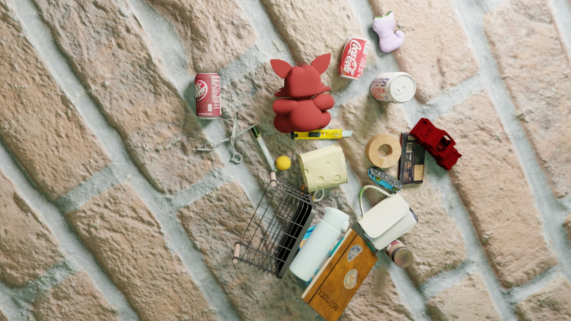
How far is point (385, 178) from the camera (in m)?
1.136
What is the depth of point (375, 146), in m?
1.132
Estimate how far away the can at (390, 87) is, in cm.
105.9
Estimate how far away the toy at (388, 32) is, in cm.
108.1
